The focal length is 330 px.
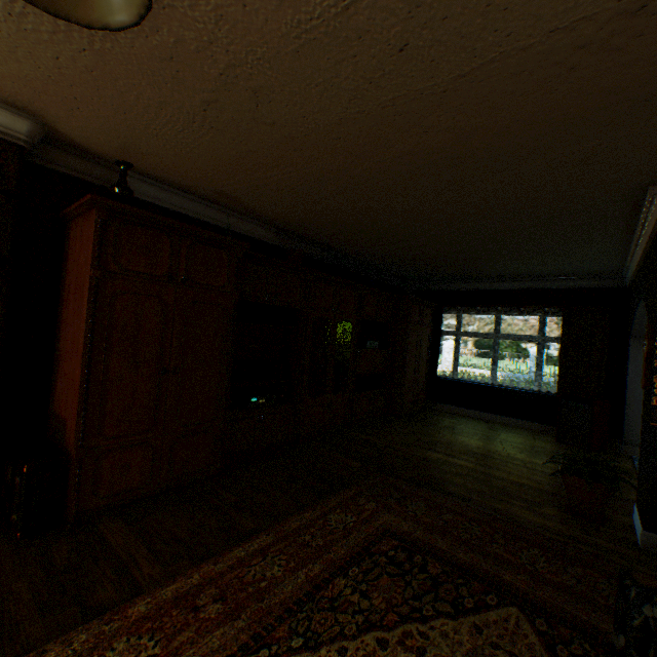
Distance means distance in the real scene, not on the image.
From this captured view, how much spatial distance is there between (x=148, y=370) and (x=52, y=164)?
2116 mm

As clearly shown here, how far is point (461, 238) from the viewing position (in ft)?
15.7

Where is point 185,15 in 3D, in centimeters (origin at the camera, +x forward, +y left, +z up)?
(165, 72, 157)

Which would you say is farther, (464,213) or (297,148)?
(464,213)

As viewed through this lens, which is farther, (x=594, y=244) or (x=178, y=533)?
(x=594, y=244)

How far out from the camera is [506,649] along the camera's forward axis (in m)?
1.79

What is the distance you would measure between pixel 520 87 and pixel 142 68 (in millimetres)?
2285

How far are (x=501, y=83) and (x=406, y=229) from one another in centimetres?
267

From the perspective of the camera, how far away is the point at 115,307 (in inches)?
107

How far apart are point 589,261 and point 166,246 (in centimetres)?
625

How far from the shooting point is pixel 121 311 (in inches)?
109

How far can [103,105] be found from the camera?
7.90ft

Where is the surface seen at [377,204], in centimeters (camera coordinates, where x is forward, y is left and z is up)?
(381, -57, 143)

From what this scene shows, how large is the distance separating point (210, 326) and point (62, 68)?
216cm

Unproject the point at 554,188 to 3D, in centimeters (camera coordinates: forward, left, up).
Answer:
(308, -212, 131)

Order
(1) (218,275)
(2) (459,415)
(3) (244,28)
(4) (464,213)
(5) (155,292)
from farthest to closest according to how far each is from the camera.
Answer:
(2) (459,415) > (4) (464,213) > (1) (218,275) > (5) (155,292) > (3) (244,28)

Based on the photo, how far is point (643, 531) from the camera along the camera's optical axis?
2.93 meters

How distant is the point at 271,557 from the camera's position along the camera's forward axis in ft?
7.74

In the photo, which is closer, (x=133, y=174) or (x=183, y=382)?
(x=183, y=382)

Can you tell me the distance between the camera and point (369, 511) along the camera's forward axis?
10.2 feet

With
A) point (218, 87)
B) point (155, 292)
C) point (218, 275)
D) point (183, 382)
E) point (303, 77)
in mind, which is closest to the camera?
point (303, 77)

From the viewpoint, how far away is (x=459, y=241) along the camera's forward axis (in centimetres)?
493

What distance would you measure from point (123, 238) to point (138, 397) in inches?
54.0
